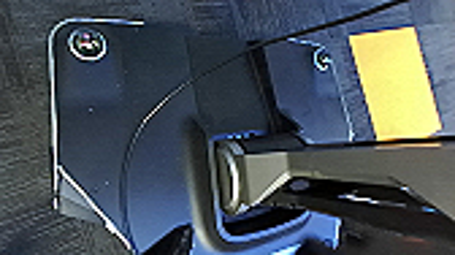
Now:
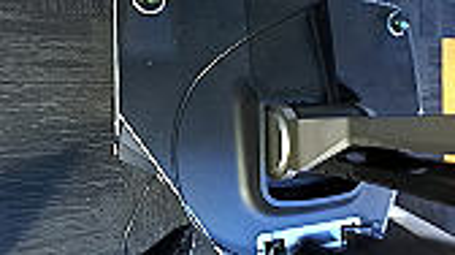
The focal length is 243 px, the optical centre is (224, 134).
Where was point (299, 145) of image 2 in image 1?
[247, 180]
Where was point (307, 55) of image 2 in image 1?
[249, 91]
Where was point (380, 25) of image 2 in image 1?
[308, 61]
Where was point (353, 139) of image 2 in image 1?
[293, 172]
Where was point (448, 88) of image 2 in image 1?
[371, 108]
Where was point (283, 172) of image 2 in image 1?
[236, 207]
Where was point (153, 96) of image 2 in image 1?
[96, 143]
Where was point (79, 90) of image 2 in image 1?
[11, 137]
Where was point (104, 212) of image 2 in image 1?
out of view
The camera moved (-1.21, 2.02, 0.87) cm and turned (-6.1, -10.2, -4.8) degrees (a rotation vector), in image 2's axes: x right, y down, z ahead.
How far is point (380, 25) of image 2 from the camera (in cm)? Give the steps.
Same point in image 1: (308, 61)
Lens distortion: small
With the camera's turn undone = (308, 61) rotated by (6.1, 10.2, 4.8) degrees = (373, 34)
Shift in y = 34 - 25 = 9 px, too small to triangulate
Depth by eye ≈ 54.3 cm
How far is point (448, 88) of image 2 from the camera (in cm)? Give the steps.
Same point in image 1: (371, 108)
Lens distortion: small
With the camera's turn undone = (371, 108) rotated by (6.1, 10.2, 4.8) degrees = (444, 92)
Shift in x = 444 - 448 = -4 px, too small to triangulate
Depth by eye ≈ 101.2 cm
